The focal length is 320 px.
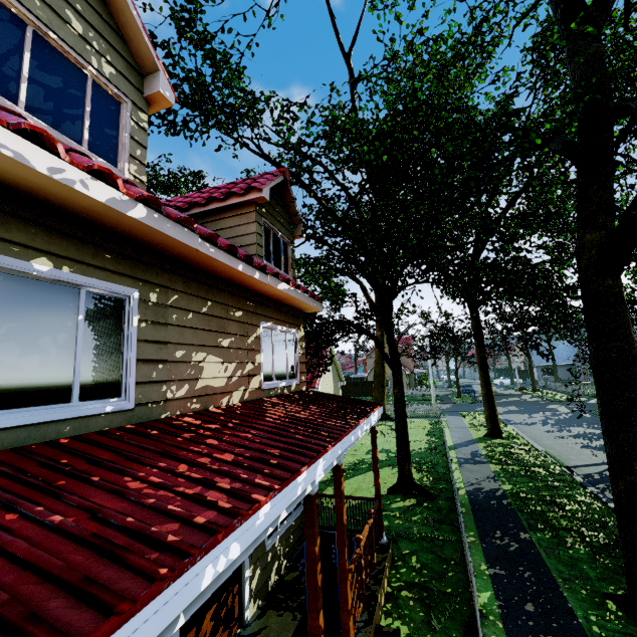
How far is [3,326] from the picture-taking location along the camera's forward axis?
8.83 feet

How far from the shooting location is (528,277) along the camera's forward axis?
1518 centimetres

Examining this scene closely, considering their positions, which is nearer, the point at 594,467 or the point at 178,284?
the point at 178,284

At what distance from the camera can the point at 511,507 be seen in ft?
32.6

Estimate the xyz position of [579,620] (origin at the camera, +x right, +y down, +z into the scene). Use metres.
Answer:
(4.53, 5.24, 5.58)

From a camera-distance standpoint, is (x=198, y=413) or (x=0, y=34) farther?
(x=198, y=413)

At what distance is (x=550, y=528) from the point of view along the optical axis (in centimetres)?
866

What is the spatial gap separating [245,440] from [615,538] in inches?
394

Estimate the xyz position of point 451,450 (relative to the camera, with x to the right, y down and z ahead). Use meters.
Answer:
(6.96, 6.91, 16.81)

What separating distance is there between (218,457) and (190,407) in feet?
5.79

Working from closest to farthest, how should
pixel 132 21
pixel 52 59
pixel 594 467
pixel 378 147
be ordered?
1. pixel 52 59
2. pixel 132 21
3. pixel 378 147
4. pixel 594 467

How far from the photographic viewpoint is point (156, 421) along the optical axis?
3.89m

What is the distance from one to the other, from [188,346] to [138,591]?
11.5 feet

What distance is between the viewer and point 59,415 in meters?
2.97

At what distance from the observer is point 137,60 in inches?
167

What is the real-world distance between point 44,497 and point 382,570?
6639 mm

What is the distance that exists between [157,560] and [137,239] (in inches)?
136

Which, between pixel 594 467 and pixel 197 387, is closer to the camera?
pixel 197 387

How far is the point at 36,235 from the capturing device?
2.94m

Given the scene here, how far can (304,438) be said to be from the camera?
4149 mm

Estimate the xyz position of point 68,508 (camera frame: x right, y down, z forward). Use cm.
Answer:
(-151, 115, 194)

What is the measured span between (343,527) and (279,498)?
2780 millimetres

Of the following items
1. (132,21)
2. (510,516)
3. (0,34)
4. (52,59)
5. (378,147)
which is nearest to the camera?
(0,34)
